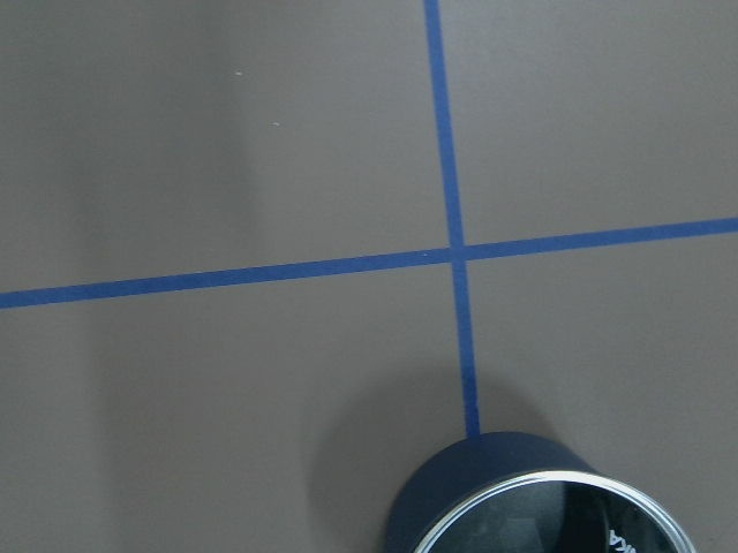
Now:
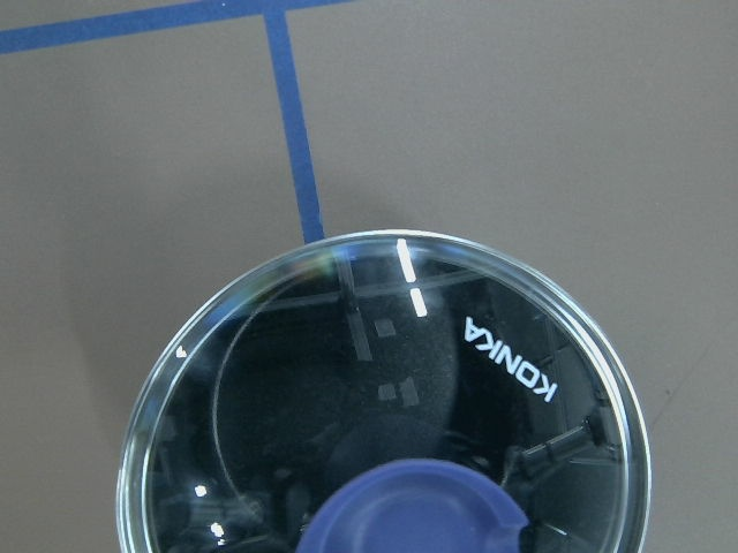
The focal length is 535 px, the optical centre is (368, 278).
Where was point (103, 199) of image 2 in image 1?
[334, 382]
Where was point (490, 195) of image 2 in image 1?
[598, 393]
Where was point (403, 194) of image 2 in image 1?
[537, 389]
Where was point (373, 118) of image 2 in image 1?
[521, 336]
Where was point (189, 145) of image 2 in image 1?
[395, 349]
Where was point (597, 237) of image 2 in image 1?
[671, 427]
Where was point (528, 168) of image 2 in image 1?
[626, 376]
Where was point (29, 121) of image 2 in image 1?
[290, 327]
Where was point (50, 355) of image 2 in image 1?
[288, 486]
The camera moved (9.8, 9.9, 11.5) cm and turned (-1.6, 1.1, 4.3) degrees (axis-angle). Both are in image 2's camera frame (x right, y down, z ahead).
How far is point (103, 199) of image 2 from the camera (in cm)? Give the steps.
Match in image 1: (334, 382)
Lens distortion: small
Without the rotation = (334, 382) rotated by (1.6, -1.1, -4.3) degrees = (331, 369)
Parallax in x = 331 − 103 = 228 px
Pixels from centre = 331 − 368 = -37 px
Depth = (focal length × move right − pixels from centre × move ahead) / parallax = (535 × 9.8 − (-37) × 11.5) / 228 = (5243 − (-425.5)) / 228 = 5668.5 / 228 = 24.9 cm
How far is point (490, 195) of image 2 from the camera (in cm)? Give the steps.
Match in image 1: (598, 393)
Lens distortion: small
Without the rotation = (598, 393) rotated by (1.6, -1.1, -4.3) degrees = (592, 360)
Parallax in y = 360 − 195 = 165 px
Pixels from centre = 360 − 278 = 82 px
Depth = (focal length × move down − pixels from centre × move ahead) / parallax = (535 × 9.9 − 82 × 11.5) / 165 = (5296.5 − 943) / 165 = 4353.5 / 165 = 26.4 cm
